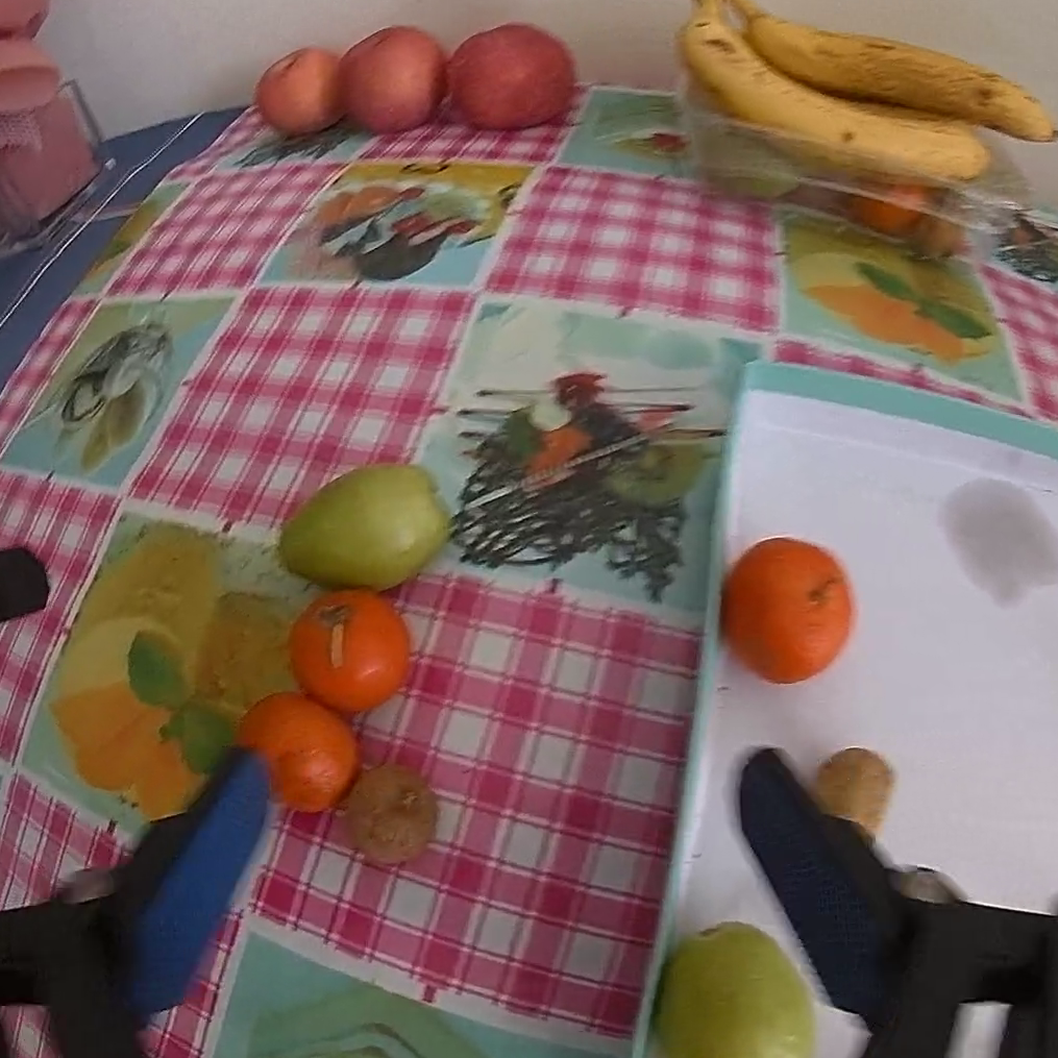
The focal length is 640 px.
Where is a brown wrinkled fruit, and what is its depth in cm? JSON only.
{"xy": [394, 815], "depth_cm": 15.5}
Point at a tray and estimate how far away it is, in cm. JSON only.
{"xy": [1012, 448], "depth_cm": 17.5}
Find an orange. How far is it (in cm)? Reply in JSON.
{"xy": [788, 610], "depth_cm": 14.9}
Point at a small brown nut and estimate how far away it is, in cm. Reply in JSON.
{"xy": [856, 787], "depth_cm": 13.9}
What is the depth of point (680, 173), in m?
0.288
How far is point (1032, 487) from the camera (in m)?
0.181
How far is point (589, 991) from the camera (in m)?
0.148
